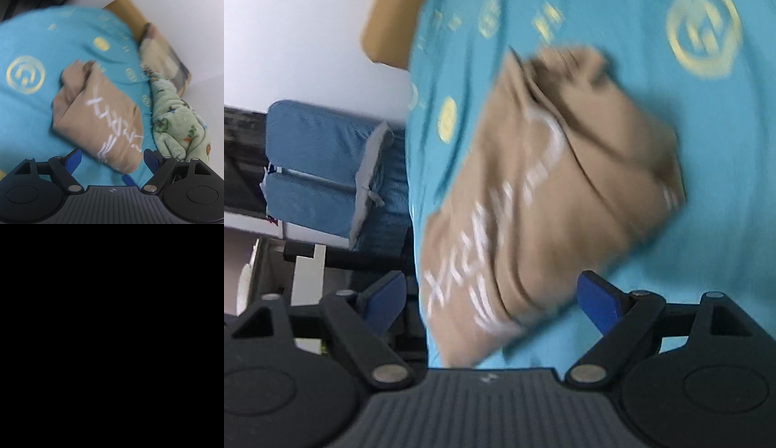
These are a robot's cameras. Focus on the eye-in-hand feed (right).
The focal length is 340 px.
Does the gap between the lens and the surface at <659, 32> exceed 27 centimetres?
no
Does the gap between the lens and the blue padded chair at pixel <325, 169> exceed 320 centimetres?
no
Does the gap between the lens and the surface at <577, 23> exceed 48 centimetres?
no
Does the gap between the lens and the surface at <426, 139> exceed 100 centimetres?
no
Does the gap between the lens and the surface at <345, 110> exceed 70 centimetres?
yes
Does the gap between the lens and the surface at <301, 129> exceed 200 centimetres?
no
